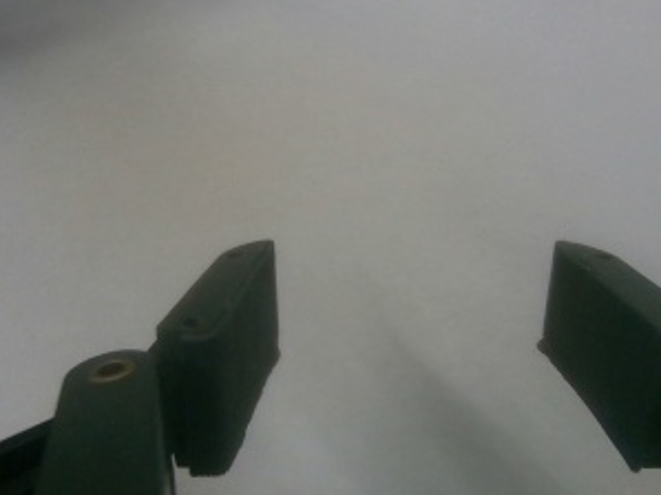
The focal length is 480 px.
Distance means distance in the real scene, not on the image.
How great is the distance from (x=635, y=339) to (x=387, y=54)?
21.3 centimetres

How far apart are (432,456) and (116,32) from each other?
292 mm

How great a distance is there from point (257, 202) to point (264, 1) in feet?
0.521

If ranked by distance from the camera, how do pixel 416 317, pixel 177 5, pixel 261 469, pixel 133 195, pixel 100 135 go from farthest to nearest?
pixel 177 5 > pixel 100 135 > pixel 133 195 > pixel 416 317 > pixel 261 469

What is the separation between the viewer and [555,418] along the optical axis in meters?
0.141

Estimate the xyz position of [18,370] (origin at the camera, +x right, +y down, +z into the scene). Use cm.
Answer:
(-10.9, 4.3, 17.8)

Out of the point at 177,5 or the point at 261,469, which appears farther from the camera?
the point at 177,5

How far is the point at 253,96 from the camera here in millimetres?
244

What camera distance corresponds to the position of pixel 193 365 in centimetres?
6.8

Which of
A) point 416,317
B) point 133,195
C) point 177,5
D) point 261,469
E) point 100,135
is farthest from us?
point 177,5

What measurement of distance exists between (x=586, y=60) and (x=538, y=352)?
157 mm

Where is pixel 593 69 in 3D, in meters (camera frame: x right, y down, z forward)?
(0.128, -0.087, 0.222)

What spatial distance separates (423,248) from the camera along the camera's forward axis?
182 millimetres

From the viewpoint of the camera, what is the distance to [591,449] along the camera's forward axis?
0.442 feet

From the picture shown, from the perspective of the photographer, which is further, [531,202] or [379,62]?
[379,62]

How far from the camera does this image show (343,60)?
249 millimetres

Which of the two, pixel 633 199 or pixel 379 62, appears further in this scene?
pixel 379 62

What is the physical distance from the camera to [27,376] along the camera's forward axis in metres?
0.176

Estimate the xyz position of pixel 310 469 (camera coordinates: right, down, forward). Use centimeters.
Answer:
(-0.6, 6.6, 14.4)

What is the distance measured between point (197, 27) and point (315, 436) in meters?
0.244

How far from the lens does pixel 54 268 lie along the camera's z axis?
0.202 metres

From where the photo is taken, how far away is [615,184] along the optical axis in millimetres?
185

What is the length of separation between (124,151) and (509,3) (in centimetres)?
21.8
